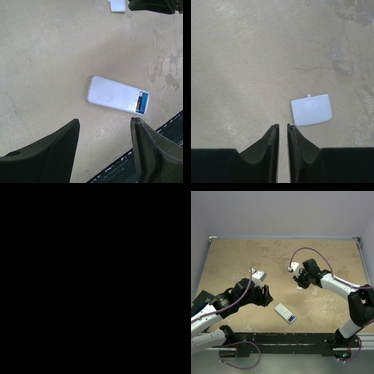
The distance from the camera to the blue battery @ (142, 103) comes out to 339 millimetres.
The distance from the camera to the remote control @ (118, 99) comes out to 322 millimetres.
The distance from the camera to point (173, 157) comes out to 58 millimetres.
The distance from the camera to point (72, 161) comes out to 127 millimetres.
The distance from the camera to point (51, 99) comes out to 313 millimetres.
